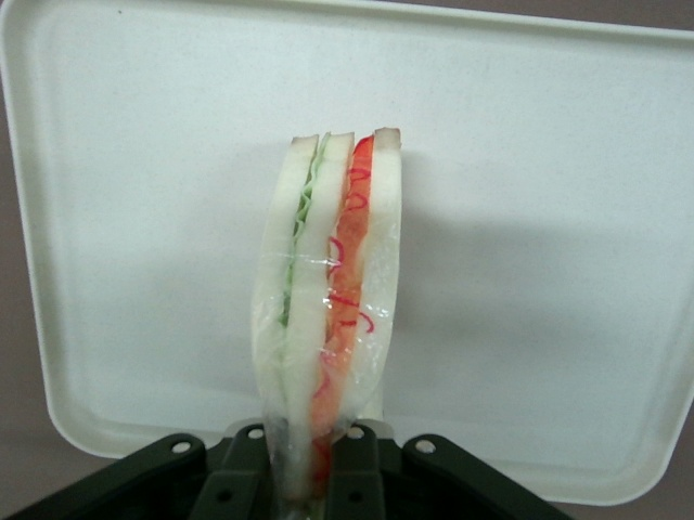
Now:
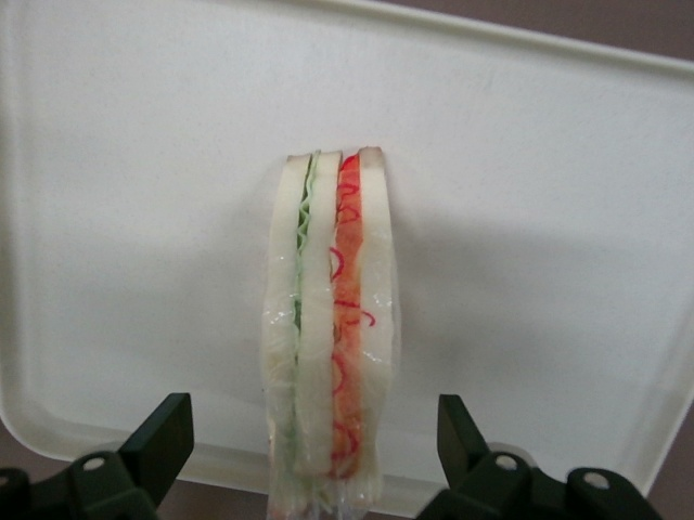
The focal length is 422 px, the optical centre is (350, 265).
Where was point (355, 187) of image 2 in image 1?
[366, 172]
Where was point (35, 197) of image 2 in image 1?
[69, 212]
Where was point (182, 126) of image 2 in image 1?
[201, 133]
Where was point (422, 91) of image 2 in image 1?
[423, 81]
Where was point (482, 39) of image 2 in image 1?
[476, 27]
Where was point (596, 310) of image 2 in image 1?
[608, 277]
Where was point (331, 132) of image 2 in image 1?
[340, 127]
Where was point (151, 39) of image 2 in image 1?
[167, 55]
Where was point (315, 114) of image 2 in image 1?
[324, 111]
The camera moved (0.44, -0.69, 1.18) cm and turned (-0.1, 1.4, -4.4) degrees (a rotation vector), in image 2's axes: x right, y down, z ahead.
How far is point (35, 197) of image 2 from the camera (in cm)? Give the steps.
In image 1: (69, 212)
Lens distortion: small
Corrected for the turn = (69, 212) rotated by (0.1, -1.4, 4.4) degrees = (59, 188)
Shift in x = 59 − 35 = 24 px
Pixels from centre = 59 − 350 = -291 px
Depth = (focal length × move right − pixels from centre × move ahead) ÷ shift = (422 × 0.44 − (-291) × 1.18) ÷ 24 = (185.68 − (-343.38)) ÷ 24 = 529.06 ÷ 24 = 22.0 cm
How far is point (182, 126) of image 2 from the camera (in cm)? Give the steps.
In image 1: (201, 133)
Lens distortion: small
Corrected for the turn = (201, 133) rotated by (0.1, -1.4, 4.4) degrees = (200, 119)
Shift in x = 200 − 182 = 18 px
Pixels from centre = 200 − 350 = -150 px
Depth = (focal length × move right − pixels from centre × move ahead) ÷ shift = (422 × 0.44 − (-150) × 1.18) ÷ 18 = (185.68 − (-177)) ÷ 18 = 362.68 ÷ 18 = 20.1 cm
